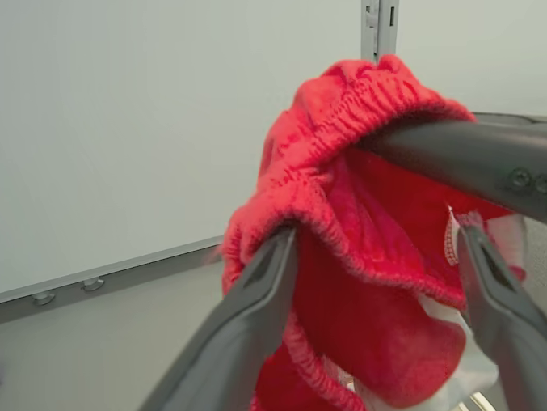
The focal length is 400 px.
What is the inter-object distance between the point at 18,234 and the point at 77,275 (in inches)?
4.87

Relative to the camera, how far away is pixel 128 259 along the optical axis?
0.845 metres

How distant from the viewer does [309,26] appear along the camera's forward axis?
72.6 cm

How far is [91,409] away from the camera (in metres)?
0.666

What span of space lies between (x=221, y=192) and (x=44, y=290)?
1.202 ft

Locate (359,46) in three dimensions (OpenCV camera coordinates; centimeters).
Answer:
(16.8, -31.3, 76.7)

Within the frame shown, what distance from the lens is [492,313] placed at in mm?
75

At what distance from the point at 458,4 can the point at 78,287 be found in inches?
38.86

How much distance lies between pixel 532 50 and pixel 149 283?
1.051m

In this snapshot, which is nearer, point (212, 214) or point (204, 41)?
point (204, 41)

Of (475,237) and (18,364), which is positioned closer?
(475,237)

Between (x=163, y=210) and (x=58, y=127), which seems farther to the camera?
(x=163, y=210)

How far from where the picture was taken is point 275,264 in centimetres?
9.5

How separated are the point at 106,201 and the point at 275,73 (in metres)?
0.376

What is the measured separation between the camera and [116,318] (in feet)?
2.710

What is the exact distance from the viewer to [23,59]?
643mm

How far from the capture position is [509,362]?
0.067 m

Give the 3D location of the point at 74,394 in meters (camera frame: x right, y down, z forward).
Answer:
(-0.308, 0.299, 0.693)

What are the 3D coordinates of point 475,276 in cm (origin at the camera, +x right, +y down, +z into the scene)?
(4.6, 1.6, 8.3)

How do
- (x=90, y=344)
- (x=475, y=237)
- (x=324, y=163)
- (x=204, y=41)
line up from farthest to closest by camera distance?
(x=90, y=344), (x=204, y=41), (x=324, y=163), (x=475, y=237)

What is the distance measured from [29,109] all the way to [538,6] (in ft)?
3.414

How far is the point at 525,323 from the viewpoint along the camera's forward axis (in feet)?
0.222

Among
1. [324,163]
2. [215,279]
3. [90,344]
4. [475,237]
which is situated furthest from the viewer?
[215,279]
